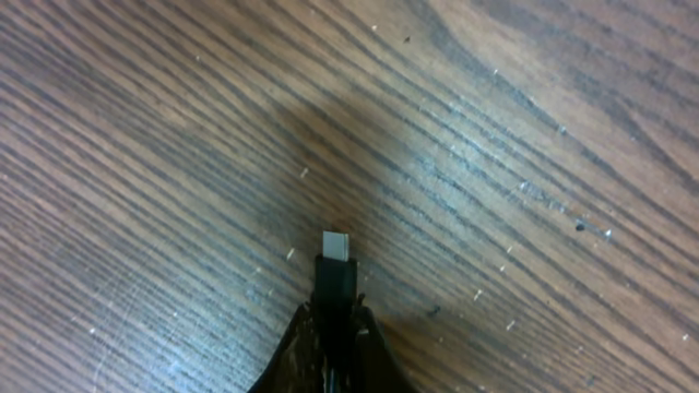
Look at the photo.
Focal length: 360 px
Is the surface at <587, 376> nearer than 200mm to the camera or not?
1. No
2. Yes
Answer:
2
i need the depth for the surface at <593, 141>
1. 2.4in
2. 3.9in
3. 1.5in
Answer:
2
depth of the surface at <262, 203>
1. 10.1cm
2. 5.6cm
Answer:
1
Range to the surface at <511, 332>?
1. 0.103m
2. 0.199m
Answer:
1
